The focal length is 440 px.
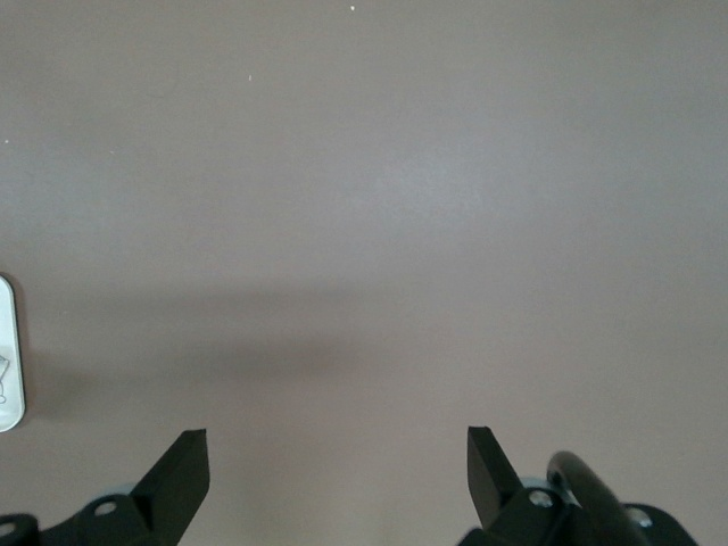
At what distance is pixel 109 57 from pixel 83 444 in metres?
0.522

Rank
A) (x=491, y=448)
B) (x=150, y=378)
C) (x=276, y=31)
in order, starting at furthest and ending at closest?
(x=150, y=378) > (x=276, y=31) > (x=491, y=448)

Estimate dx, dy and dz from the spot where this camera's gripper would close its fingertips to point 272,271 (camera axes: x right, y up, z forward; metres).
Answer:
(-0.115, 0.064, 0.423)

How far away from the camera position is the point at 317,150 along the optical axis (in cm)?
57.1

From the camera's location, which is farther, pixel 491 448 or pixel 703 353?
pixel 703 353

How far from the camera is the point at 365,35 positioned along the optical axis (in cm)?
55.6

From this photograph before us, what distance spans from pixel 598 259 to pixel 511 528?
57.2cm

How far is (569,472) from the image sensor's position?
11.2cm

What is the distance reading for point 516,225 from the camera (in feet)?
1.909

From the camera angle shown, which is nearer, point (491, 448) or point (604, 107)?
point (491, 448)

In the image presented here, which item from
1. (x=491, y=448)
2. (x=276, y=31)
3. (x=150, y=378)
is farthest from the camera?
(x=150, y=378)

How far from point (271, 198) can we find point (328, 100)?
14.6 centimetres

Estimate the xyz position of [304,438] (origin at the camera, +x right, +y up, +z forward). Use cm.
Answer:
(-8.7, -22.8, 61.0)

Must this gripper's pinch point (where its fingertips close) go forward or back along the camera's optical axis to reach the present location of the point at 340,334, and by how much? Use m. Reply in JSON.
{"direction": "forward", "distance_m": 0.432}

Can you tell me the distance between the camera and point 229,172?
1.881 ft

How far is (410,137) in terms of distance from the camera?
0.569 meters

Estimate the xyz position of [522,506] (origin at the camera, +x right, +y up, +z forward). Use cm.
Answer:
(3.6, -5.4, 10.2)

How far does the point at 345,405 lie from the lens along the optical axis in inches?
23.85

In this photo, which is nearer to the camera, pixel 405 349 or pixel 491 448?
pixel 491 448

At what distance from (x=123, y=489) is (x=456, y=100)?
70.2cm

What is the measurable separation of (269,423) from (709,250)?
2.108 feet

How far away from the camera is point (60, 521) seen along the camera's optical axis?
621 millimetres

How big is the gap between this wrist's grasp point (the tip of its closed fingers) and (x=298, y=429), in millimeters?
479

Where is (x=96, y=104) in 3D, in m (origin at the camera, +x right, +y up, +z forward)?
(-0.349, 0.221, 0.563)

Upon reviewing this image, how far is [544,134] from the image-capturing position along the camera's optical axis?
57.0cm

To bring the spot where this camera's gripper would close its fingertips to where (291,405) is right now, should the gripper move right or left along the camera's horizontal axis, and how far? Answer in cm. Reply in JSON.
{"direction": "left", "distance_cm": 9.2}

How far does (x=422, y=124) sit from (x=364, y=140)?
78 mm
